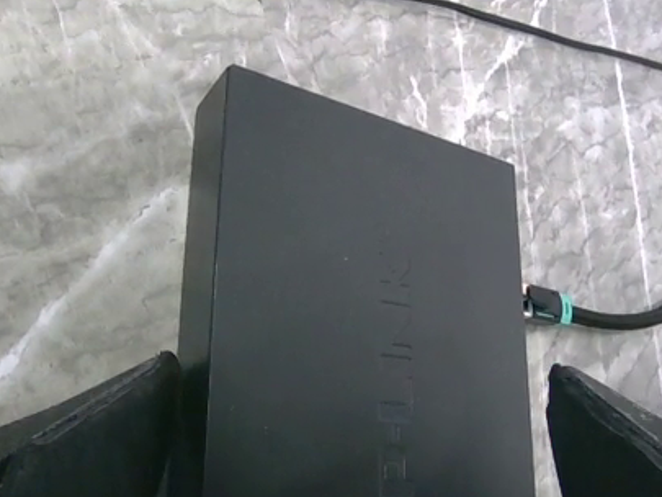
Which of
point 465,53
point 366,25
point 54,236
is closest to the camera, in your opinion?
point 54,236

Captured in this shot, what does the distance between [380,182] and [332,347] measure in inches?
1.96

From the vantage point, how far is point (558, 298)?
0.707 feet

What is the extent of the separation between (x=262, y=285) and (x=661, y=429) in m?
0.090

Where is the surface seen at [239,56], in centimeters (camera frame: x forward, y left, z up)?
(19.8, 2.7, 5.7)

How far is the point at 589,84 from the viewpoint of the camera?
0.963 feet

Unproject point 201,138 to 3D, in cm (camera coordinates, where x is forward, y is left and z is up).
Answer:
(17.3, 3.3, 2.9)

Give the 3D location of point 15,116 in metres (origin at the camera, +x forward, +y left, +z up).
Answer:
(0.160, 0.074, 0.031)

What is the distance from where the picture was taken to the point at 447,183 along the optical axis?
0.192 meters

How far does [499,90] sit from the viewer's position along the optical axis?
25.7 cm

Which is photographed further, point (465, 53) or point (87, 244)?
point (465, 53)

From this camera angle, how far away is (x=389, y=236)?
175mm

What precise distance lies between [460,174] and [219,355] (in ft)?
0.314

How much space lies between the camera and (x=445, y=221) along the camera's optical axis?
7.36 inches

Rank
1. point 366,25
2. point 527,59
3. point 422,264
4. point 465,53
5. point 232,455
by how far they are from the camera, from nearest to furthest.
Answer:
point 232,455
point 422,264
point 366,25
point 465,53
point 527,59

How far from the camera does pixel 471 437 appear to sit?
0.169 meters

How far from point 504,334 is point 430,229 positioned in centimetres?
3.9

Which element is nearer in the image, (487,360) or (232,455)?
(232,455)

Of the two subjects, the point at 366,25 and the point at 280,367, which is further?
the point at 366,25

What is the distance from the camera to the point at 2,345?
0.144m

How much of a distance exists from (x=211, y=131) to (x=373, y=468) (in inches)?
3.66

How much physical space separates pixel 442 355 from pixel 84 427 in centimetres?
9.7

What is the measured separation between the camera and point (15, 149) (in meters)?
0.158
